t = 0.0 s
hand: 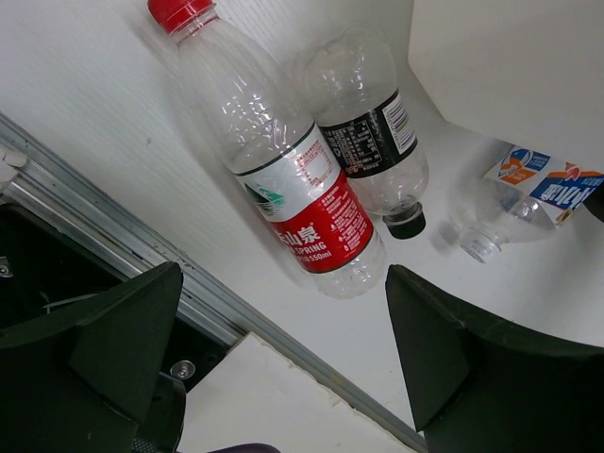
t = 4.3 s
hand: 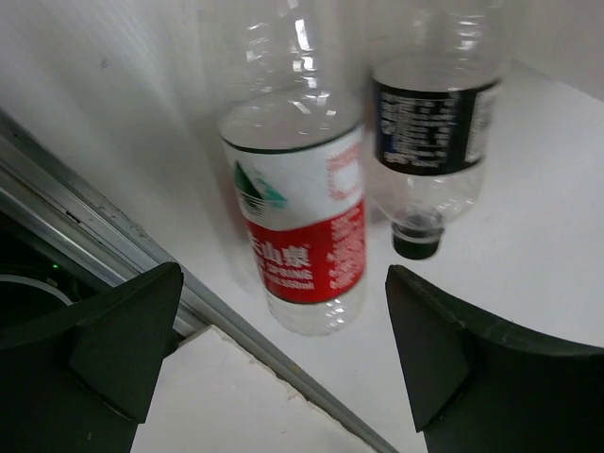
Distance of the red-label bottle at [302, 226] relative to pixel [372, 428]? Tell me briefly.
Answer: Approximately 406 mm.
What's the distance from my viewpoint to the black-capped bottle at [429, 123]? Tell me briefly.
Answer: Estimated at 160 mm.
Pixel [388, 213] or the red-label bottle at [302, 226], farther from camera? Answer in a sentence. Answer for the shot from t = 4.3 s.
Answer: The more distant is pixel [388, 213].
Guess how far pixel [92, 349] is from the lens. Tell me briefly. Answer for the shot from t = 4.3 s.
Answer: Maybe 87 mm.
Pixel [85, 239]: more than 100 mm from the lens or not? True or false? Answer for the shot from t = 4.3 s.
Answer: true
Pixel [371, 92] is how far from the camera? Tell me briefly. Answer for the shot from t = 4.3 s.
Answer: 199 mm from the camera.
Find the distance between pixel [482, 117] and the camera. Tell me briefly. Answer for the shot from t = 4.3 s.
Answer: Looks like 161 mm.
